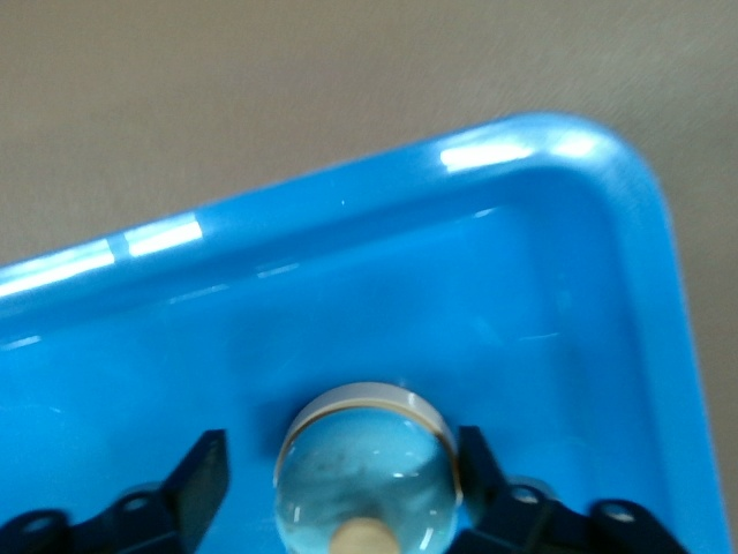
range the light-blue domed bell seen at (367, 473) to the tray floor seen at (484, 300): 2.7 inches
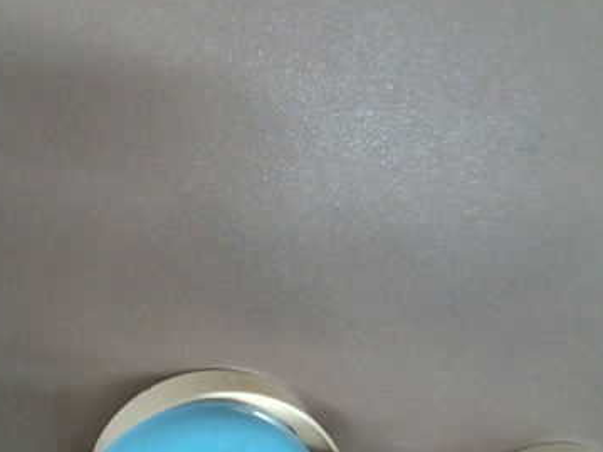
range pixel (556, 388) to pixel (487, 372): 0.8 inches
